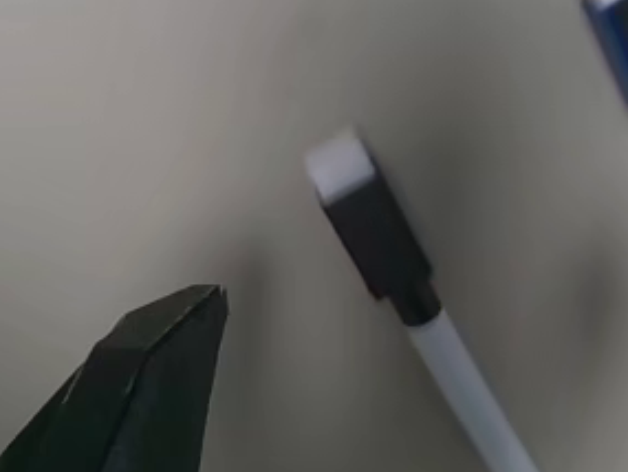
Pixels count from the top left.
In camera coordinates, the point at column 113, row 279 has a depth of 167mm.
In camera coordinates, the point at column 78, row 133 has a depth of 154mm.
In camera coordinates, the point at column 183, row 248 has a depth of 166mm.
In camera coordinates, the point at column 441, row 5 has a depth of 152mm.
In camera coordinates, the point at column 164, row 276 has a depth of 168mm.
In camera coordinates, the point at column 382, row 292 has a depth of 173mm.
